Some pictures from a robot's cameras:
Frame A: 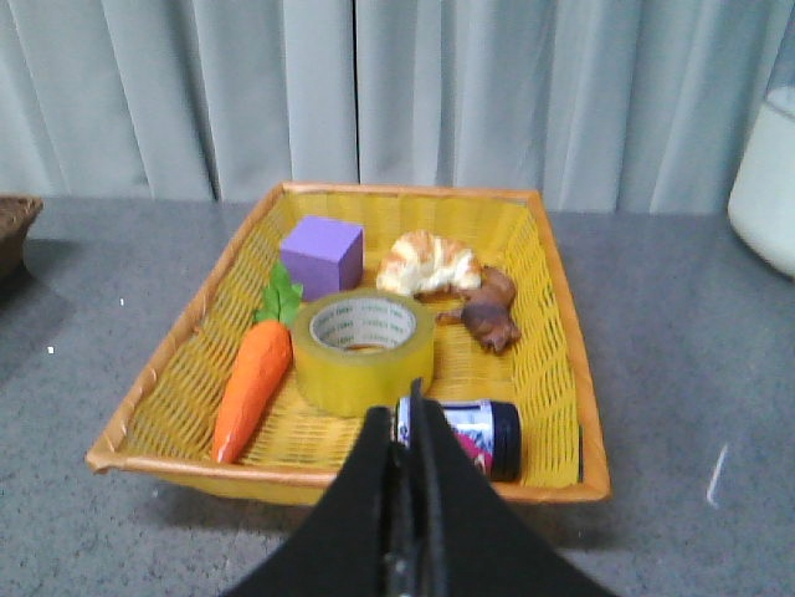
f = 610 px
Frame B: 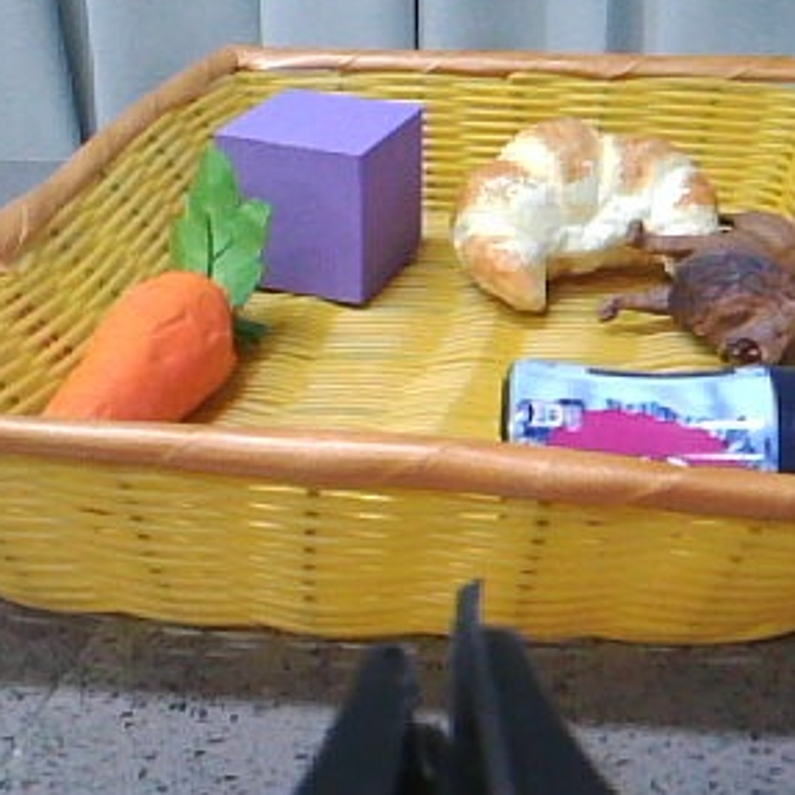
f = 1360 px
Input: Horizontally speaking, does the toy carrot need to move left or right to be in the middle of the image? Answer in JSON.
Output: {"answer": "right"}
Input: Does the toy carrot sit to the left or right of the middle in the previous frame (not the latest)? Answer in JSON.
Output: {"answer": "left"}
